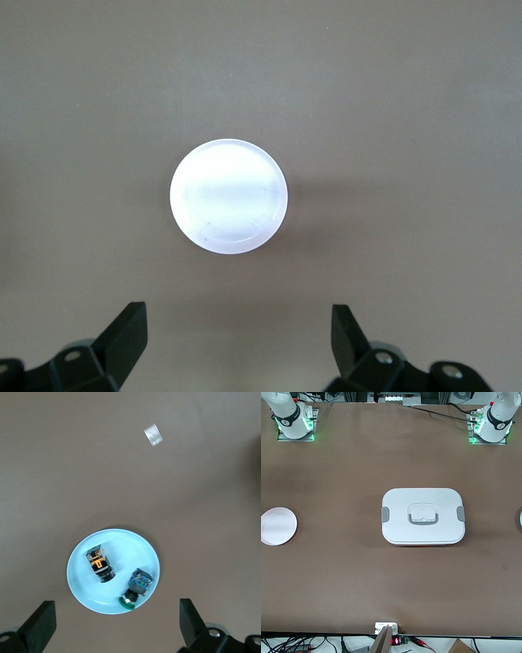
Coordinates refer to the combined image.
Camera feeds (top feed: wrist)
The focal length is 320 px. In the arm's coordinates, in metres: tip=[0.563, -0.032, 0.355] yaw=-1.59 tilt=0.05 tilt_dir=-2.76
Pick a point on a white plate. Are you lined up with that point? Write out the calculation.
White plate: at (228, 196)
Going straight down, the gripper lands at: (249, 199)
Gap right in the image ≈ -0.035 m
Gap up in the image ≈ 0.004 m
Image right, in the arm's axes = (cos(yaw), sin(yaw)) = (cos(-1.59), sin(-1.59)) = (-0.019, -1.000)
Image up, in the arm's axes = (-sin(yaw), cos(yaw)) = (1.000, -0.019)
Move = gap right * image right + gap up * image up = -0.035 * (-0.019, -1.000) + 0.004 * (1.000, -0.019) = (0.005, 0.035) m
Goal = tip + move = (0.563, -0.032) + (0.005, 0.035) = (0.568, 0.003) m
Distance to move = sqrt(0.005^2 + 0.035^2) = 0.035 m
Lined up (within 0.02 m)? 0.035 >= 0.02, so no
